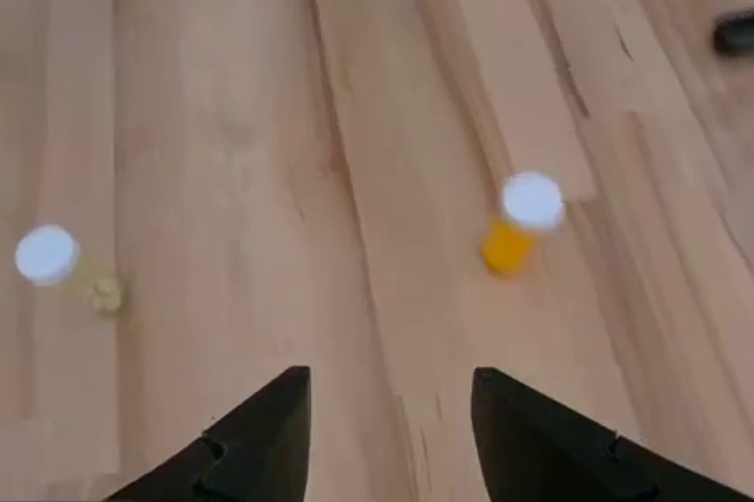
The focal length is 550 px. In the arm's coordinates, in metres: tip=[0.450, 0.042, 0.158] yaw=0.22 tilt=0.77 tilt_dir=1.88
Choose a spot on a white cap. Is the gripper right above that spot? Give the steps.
White cap: at (48, 251)
Going straight down, the gripper lands at: (400, 467)
Error right in the picture ≈ -0.150 m
Error up in the picture ≈ 0.084 m
Picture right, in the arm's axes = (cos(yaw), sin(yaw)) = (cos(0.22), sin(0.22)) = (0.976, 0.218)
Picture up, in the arm's axes = (-sin(yaw), cos(yaw)) = (-0.218, 0.976)
Move = error right × picture right + error up × picture up = -0.150 × (0.976, 0.218) + 0.084 × (-0.218, 0.976) = (-0.165, 0.049) m
New position = tip + move = (0.450, 0.042) + (-0.165, 0.049) = (0.285, 0.091) m
Length of the move = √((-0.165)² + 0.049²) = 0.172 m
Lined up (within 0.02 m)? 0.172 ≥ 0.02, so no
